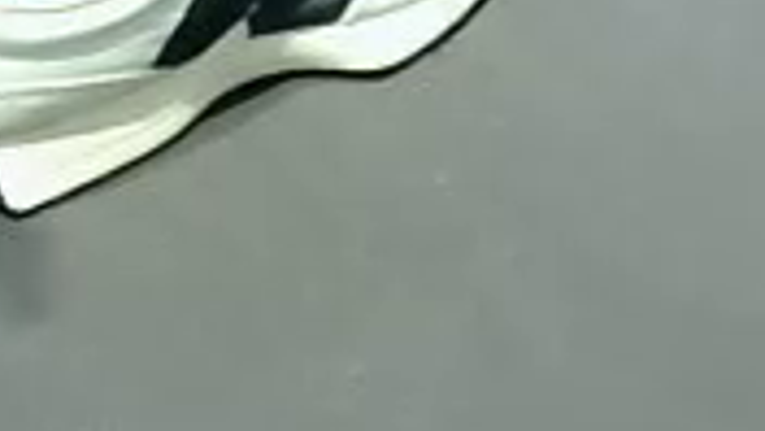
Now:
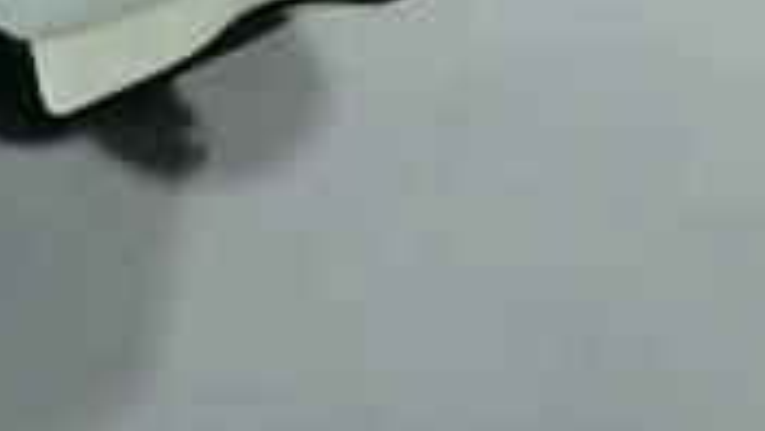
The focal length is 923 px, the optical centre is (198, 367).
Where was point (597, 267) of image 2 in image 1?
[588, 393]
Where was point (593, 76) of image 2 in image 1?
[612, 162]
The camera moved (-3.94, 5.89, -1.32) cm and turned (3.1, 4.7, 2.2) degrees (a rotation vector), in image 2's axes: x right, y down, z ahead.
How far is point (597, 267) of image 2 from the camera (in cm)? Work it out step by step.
In image 1: (588, 393)
Lens distortion: too large to triangulate
Estimated depth: about 32.6 cm
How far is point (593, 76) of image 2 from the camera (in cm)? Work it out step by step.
In image 1: (612, 162)
Lens distortion: too large to triangulate
Estimated depth: about 36.4 cm
